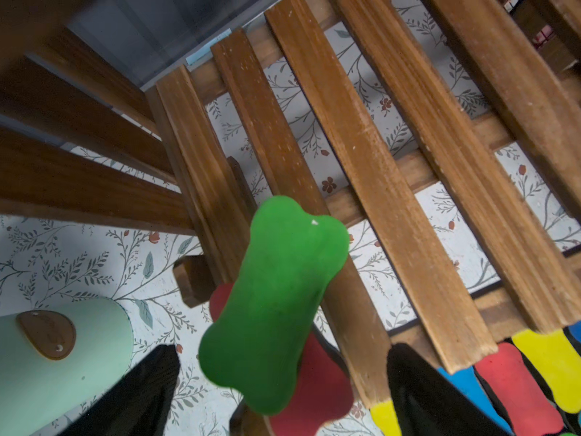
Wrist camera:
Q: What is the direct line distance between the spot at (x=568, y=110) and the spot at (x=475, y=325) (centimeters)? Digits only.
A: 10.0
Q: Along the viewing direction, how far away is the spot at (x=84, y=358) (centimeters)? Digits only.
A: 23.2
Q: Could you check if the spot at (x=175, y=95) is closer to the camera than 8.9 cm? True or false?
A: false
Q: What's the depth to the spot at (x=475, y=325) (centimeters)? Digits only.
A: 11.3
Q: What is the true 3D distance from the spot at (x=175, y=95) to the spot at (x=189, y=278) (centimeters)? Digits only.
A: 10.8
